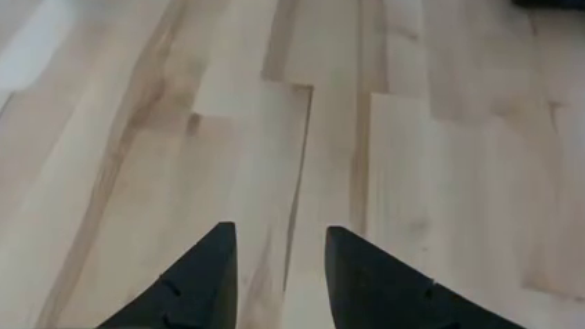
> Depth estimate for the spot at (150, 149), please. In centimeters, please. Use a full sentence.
The depth of the spot at (150, 149) is 30.4 centimetres.
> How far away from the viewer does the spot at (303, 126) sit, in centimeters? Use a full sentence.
The spot at (303, 126) has a depth from the camera of 32.7 centimetres.
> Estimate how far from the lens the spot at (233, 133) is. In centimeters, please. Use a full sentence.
The estimated depth of the spot at (233, 133) from the camera is 31.9 centimetres.
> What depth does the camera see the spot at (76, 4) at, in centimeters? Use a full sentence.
Relative to the camera, the spot at (76, 4) sits at a depth of 39.6 centimetres.
